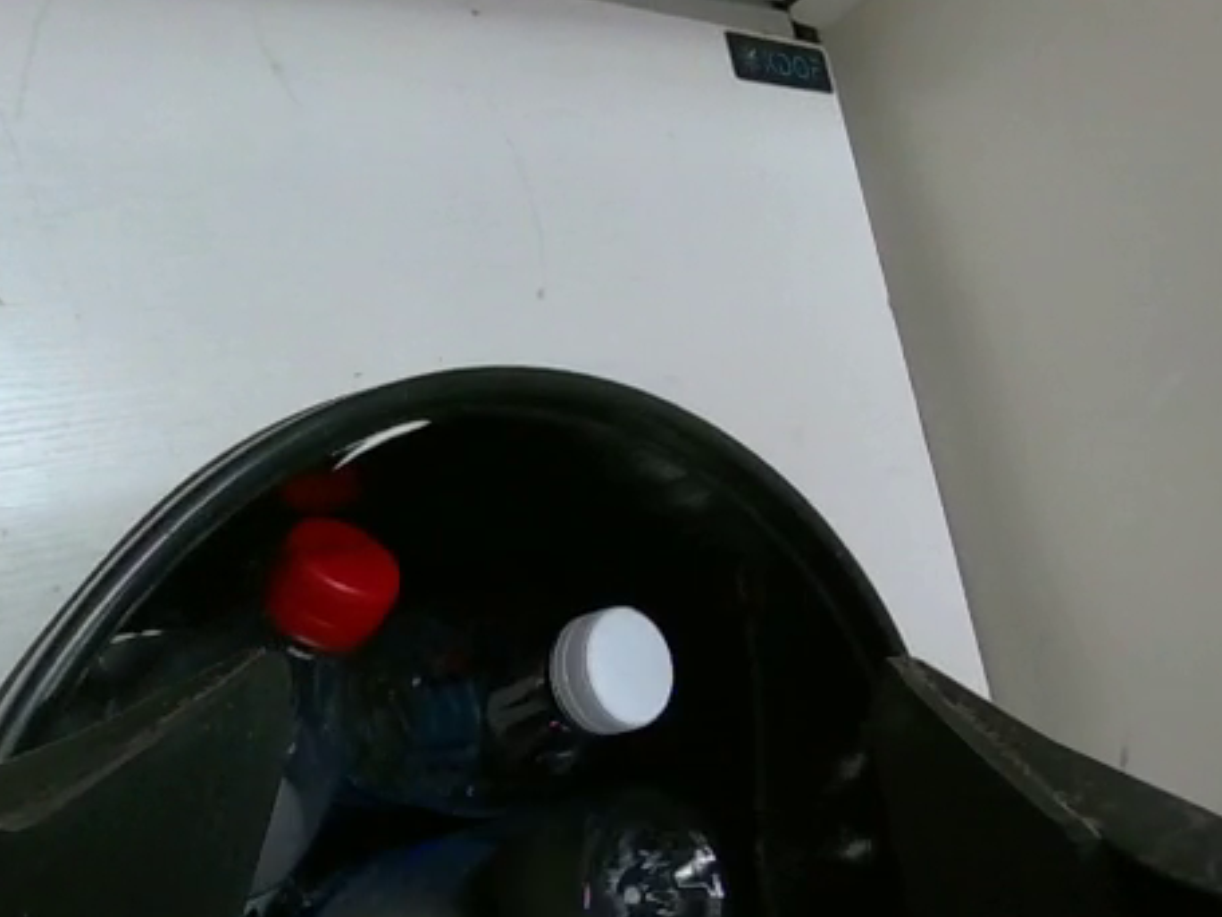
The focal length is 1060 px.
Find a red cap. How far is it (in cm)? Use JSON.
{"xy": [328, 583], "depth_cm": 25.5}
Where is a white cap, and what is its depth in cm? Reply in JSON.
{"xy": [612, 668], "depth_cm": 26.5}
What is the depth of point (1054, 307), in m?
0.745
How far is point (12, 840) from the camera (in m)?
0.082
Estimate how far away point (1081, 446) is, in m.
0.754
